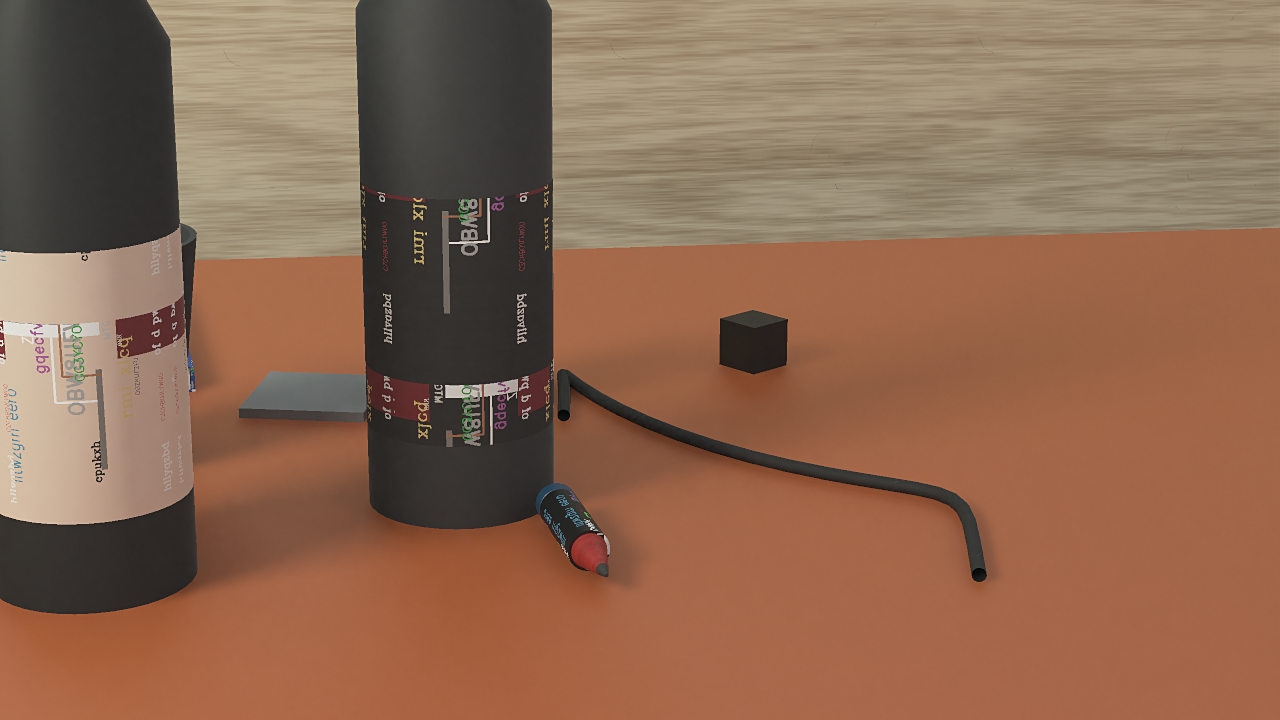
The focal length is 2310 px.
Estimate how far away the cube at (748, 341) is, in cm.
129.5
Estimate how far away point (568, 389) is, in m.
1.247
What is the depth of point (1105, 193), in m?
1.787
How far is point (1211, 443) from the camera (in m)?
1.185
